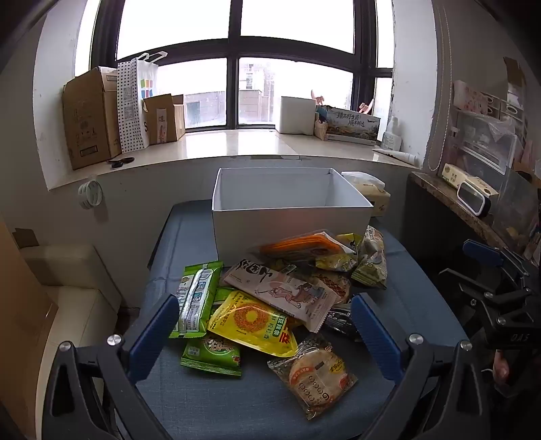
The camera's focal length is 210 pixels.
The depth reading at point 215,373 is 0.220m.
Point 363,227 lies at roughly 0.378m from the camera.
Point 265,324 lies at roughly 0.259m from the camera.
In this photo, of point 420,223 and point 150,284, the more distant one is point 420,223.
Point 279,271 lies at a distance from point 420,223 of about 0.900m.
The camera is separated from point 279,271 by 0.330m.
